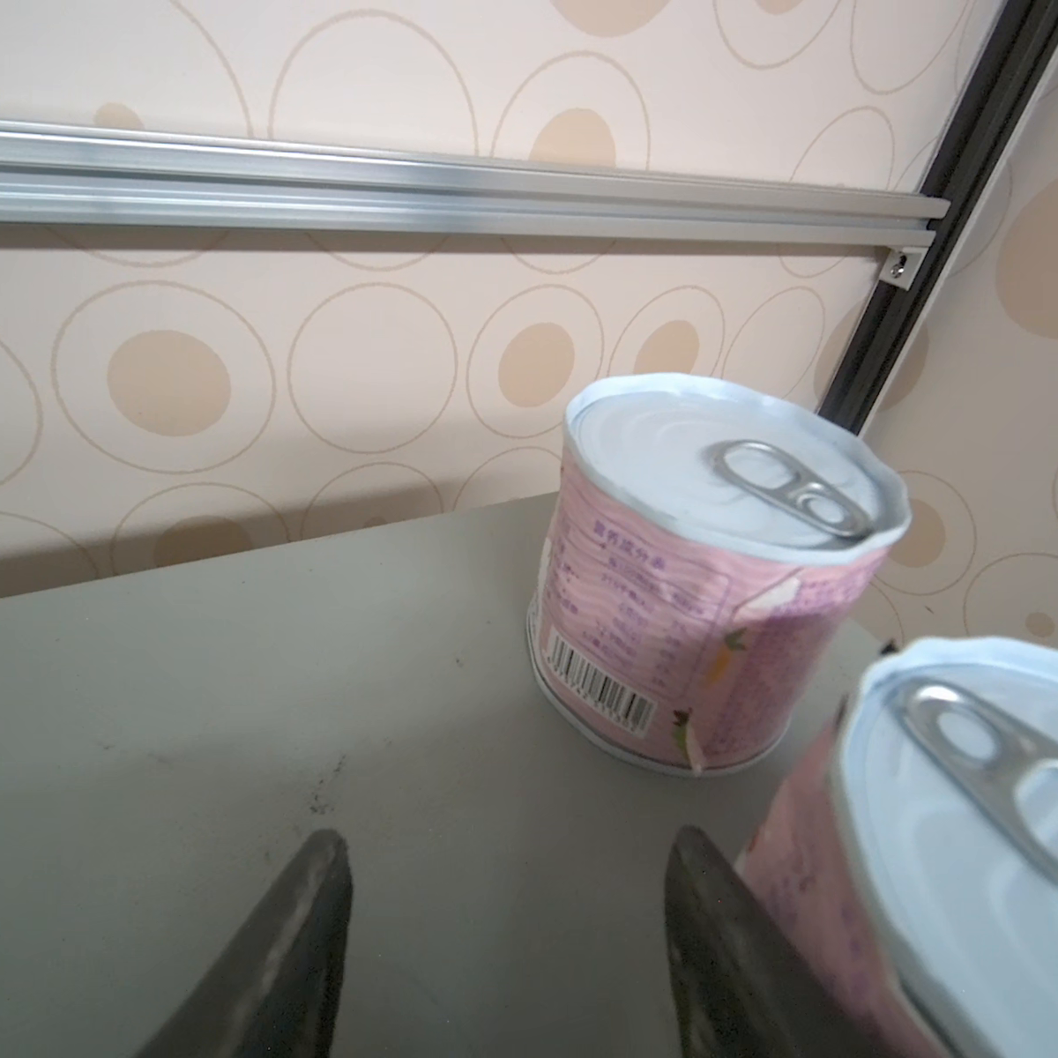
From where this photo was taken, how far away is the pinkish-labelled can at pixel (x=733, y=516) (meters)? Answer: It's roughly 0.114 m from the lens.
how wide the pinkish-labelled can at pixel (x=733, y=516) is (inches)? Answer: 2.4 in or so.
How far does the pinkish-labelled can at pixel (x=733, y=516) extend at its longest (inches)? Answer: I'd guess 3.7 in.
